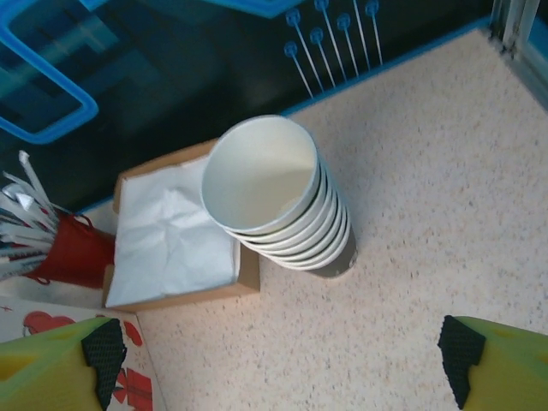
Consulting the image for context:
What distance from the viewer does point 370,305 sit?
0.362 meters

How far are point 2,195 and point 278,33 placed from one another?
1.201ft

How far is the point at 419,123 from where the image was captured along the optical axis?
422 millimetres

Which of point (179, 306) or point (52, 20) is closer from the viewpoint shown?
point (52, 20)

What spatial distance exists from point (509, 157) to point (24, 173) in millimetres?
679

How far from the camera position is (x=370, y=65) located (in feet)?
1.602

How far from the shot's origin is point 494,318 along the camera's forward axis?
0.314 metres

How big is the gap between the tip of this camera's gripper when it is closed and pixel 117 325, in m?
0.046

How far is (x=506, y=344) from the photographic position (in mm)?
71

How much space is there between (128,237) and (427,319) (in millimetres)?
401

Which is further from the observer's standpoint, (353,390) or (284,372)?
(284,372)

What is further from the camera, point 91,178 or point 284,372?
point 91,178

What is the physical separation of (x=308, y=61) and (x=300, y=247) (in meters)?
0.315

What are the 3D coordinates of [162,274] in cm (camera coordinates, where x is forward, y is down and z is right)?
(42.7, 8.3, -14.4)

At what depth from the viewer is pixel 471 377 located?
80 mm

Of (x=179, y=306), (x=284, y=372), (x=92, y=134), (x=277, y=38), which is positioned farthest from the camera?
(x=92, y=134)

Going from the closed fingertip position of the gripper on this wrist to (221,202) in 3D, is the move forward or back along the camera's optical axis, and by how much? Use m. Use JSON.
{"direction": "forward", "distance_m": 0.152}

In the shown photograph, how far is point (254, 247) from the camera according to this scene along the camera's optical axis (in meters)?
0.255

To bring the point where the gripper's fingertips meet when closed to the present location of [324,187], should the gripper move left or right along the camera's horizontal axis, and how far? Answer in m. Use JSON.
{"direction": "right", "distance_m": 0.032}

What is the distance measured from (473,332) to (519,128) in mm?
389

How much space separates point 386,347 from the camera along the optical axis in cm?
34.1

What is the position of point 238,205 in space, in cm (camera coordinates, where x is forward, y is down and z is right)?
(25.6, -0.2, -2.8)

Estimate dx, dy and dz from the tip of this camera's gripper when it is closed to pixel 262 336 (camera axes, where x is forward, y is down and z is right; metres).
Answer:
(0.303, 0.117, -0.017)

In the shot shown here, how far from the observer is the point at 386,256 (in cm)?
37.6

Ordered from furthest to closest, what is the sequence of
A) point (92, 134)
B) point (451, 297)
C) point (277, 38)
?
point (92, 134) > point (277, 38) > point (451, 297)

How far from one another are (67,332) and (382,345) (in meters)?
0.326

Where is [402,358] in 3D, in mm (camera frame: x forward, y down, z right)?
(332, 149, 126)
